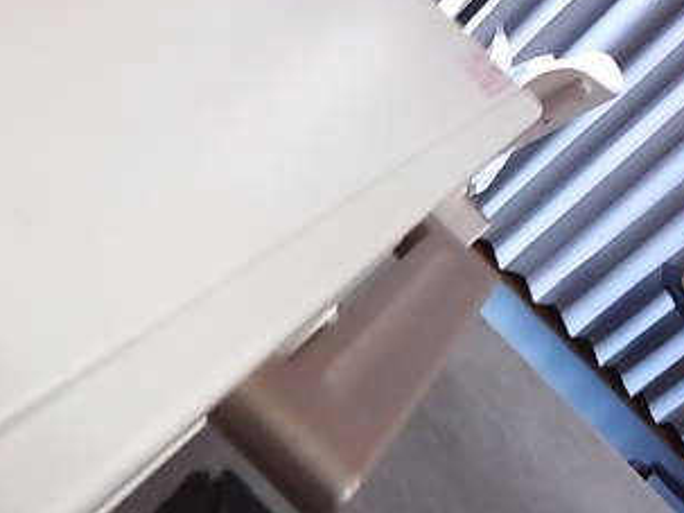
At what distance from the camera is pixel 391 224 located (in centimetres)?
22.0

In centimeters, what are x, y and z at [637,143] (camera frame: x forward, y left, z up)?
(324.6, -87.7, 33.6)

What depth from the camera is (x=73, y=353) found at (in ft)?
0.39

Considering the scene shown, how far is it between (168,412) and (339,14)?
194mm

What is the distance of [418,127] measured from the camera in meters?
0.28

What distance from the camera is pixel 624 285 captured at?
10.995ft

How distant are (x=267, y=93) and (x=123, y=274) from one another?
0.09 m

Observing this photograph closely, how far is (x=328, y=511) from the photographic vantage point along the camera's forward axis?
16.4 centimetres

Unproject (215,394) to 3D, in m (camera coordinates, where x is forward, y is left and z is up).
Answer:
(0.136, 0.017, -0.019)

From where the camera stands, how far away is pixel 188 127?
0.18m

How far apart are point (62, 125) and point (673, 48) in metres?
3.26

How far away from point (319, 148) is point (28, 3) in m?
0.07

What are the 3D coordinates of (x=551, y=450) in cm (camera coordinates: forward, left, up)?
(73.6, -14.5, -13.6)

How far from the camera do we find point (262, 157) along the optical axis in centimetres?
19.4

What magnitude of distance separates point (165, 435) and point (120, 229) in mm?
34

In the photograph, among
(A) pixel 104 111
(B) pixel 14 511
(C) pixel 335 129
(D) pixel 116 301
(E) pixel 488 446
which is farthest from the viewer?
(E) pixel 488 446

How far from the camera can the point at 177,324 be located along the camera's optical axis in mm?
139

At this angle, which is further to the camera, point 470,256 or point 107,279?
point 470,256

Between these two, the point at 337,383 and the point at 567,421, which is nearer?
the point at 337,383

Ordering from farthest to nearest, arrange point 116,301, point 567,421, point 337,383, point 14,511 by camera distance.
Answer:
point 567,421 > point 337,383 > point 116,301 > point 14,511

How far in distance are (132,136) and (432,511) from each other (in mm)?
441

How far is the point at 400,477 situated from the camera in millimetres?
569

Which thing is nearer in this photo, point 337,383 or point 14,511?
point 14,511
